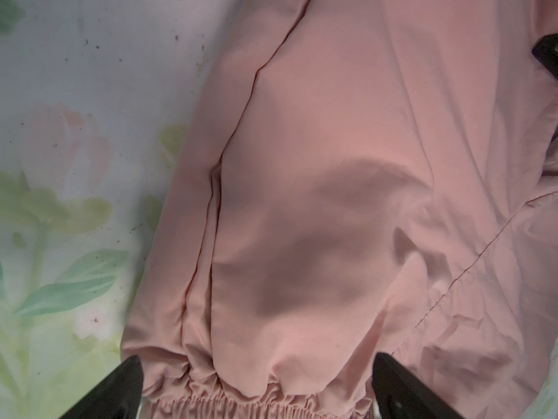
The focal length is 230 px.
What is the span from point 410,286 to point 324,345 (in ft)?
0.270

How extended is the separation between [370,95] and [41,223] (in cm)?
20.6

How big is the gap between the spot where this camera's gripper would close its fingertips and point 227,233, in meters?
0.074

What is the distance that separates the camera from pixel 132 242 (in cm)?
12.7

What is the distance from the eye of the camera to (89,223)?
11.7 centimetres

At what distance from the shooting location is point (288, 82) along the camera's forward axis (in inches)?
5.89

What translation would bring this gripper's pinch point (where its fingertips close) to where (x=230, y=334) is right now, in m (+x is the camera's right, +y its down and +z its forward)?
(-0.021, 0.016, 0.051)

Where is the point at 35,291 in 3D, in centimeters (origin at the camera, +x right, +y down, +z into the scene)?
(-12.8, 4.0, 10.8)

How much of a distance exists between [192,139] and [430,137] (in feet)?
0.625

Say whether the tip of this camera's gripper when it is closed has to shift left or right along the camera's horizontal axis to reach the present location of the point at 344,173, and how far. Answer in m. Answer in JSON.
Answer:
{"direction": "right", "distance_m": 0.053}

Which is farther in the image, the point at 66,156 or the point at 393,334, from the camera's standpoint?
the point at 393,334

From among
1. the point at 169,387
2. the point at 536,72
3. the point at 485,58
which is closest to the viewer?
the point at 169,387

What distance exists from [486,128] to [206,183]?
26.5cm

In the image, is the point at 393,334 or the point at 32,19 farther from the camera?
the point at 393,334

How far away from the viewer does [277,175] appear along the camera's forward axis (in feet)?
0.498

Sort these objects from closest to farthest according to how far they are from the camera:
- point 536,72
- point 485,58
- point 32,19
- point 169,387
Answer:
1. point 32,19
2. point 169,387
3. point 485,58
4. point 536,72

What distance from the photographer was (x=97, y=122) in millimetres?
116

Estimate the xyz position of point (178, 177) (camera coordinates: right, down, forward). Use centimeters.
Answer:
(-6.0, -1.7, 13.5)

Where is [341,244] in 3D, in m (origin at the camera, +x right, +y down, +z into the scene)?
(0.040, 0.023, 0.160)

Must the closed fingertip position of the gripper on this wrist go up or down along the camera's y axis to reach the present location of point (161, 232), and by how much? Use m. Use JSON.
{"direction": "up", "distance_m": 0.045}

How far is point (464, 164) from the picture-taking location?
0.236 metres

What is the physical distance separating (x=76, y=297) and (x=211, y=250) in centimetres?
7.6

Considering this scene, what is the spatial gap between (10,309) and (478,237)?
0.380m

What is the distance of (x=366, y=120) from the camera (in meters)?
0.170

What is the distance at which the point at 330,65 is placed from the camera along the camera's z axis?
15.7 centimetres

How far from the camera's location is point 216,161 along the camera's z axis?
143 mm

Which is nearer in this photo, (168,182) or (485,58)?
(168,182)
